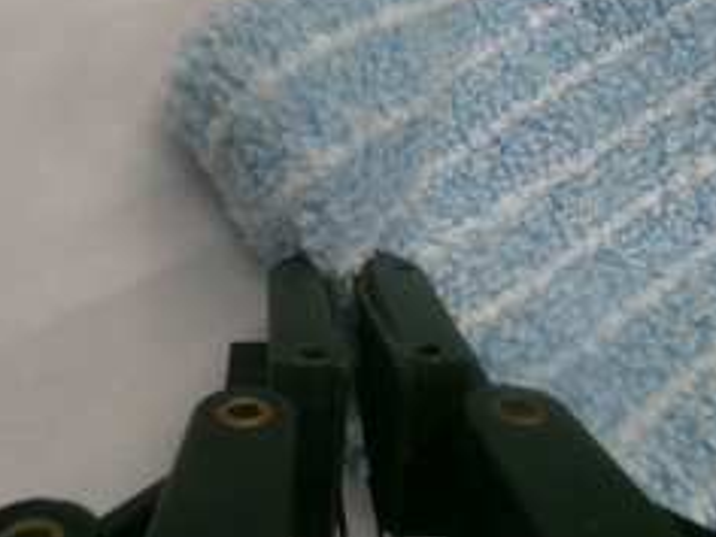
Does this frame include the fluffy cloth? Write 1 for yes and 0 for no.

1

